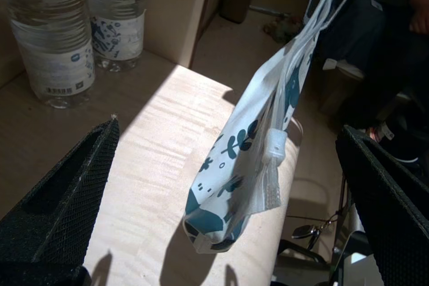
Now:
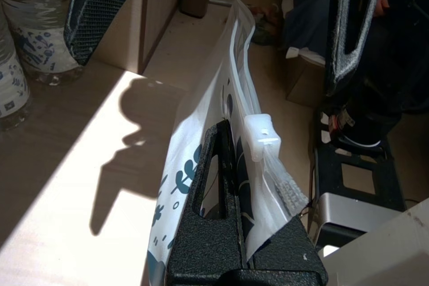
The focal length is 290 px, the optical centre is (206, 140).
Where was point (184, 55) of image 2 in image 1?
[219, 58]
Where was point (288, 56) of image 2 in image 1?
[325, 67]
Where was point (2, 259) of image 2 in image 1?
hidden
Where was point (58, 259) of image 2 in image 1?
[112, 225]
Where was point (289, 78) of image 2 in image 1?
[323, 90]
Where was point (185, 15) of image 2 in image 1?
[224, 19]
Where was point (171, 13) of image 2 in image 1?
[211, 16]
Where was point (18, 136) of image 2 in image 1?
[81, 113]
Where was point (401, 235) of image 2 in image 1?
out of view
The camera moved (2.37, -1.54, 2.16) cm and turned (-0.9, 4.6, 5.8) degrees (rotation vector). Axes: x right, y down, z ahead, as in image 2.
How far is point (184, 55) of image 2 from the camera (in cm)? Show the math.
Match in image 1: (219, 58)
Lens distortion: small
With the camera's turn undone = (219, 58) rotated by (0.9, -4.6, -5.8) degrees = (187, 53)
Parallax in x = 187 − 184 = 3 px, too small to triangulate
Estimated depth ≈ 180.5 cm
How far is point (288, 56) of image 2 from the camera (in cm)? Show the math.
Match in image 1: (325, 67)
Lens distortion: small
With the camera's turn undone = (325, 67) rotated by (0.9, -4.6, -5.8) degrees = (291, 54)
Parallax in x = 291 − 288 = 3 px, too small to triangulate
Estimated depth ≈ 139.6 cm
